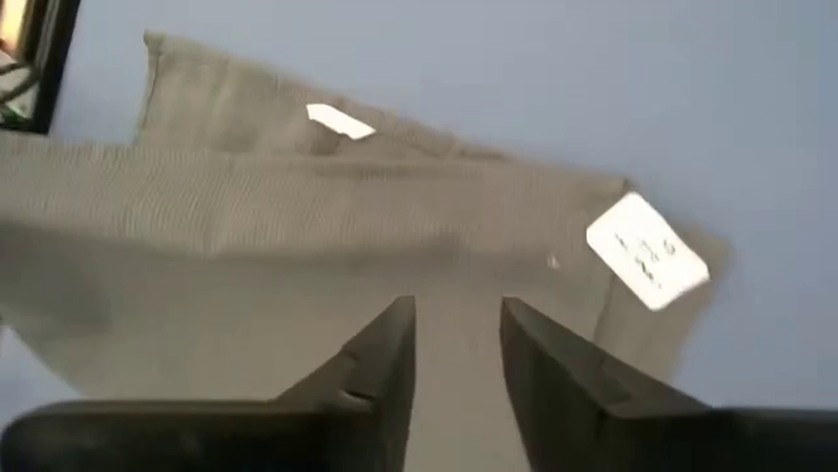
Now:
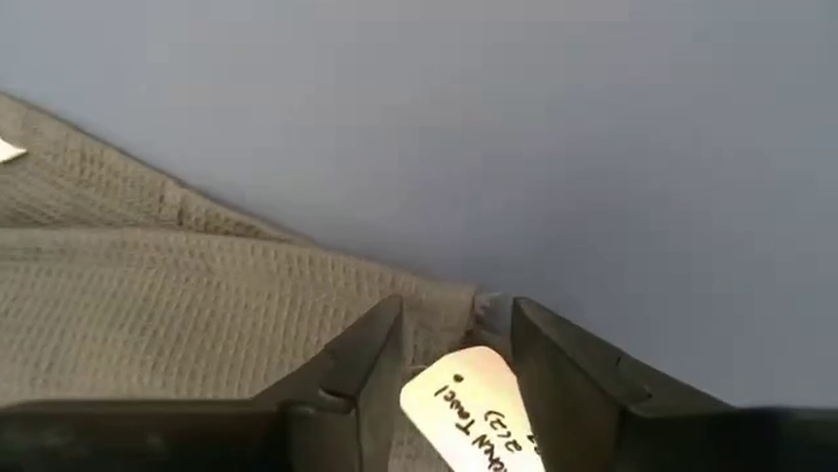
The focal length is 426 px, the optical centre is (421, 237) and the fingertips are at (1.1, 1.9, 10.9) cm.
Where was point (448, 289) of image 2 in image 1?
[610, 178]
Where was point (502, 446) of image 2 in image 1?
[649, 261]
